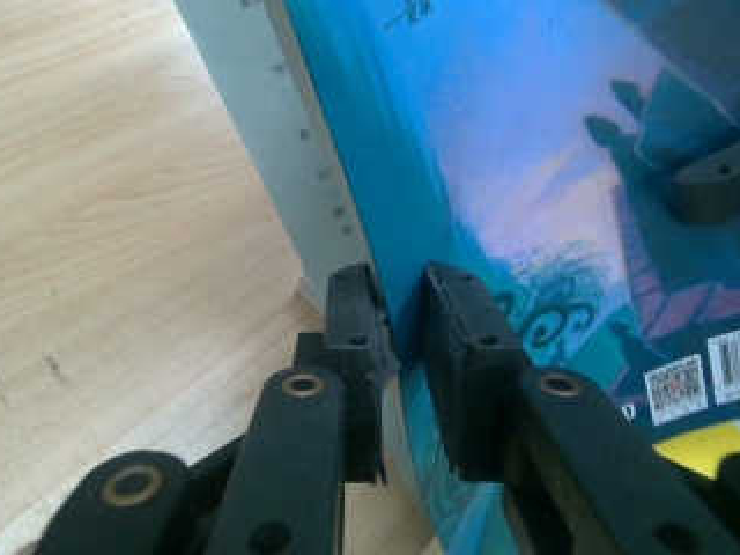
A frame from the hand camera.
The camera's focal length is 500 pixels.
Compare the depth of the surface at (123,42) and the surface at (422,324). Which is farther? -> the surface at (123,42)
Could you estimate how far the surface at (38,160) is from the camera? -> 24.9 cm
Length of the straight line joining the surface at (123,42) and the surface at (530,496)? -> 33.7 cm
